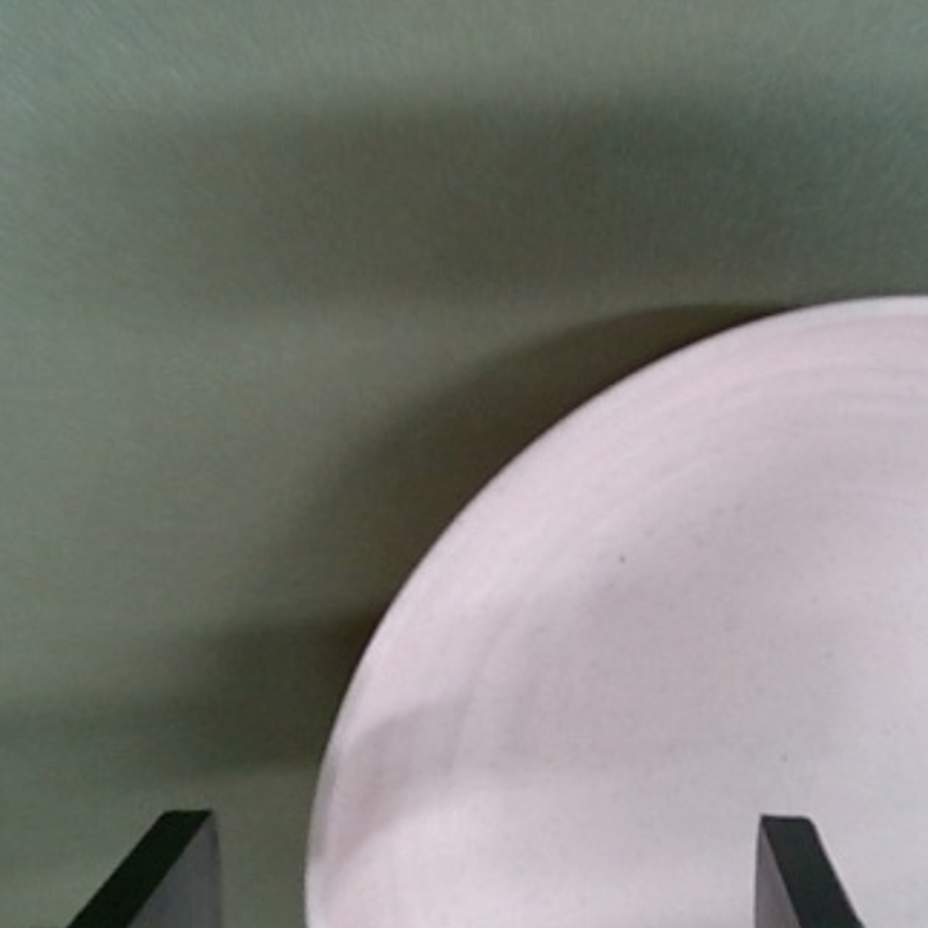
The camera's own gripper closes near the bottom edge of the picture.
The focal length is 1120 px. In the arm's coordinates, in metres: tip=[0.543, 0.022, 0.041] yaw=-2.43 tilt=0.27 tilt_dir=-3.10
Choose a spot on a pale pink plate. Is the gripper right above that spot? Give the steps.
Pale pink plate: pixel (920, 573)
Going straight down, the gripper lands at: (454, 779)
Error right in the image ≈ 0.092 m
Error up in the image ≈ 0.029 m
Image right, in the arm's axes = (cos(yaw), sin(yaw)) = (cos(-2.43), sin(-2.43)) = (-0.757, -0.653)
Image up, in the arm's axes = (-sin(yaw), cos(yaw)) = (0.653, -0.757)
Move = error right × image right + error up × image up = 0.092 × (-0.757, -0.653) + 0.029 × (0.653, -0.757) = (-0.051, -0.082) m
New position = tip + move = (0.543, 0.022) + (-0.051, -0.082) = (0.492, -0.060) m
Distance to move = √((-0.051)² + (-0.082)²) = 0.097 m
Lined up (within 0.02 m)? 0.097 ≥ 0.02, so no
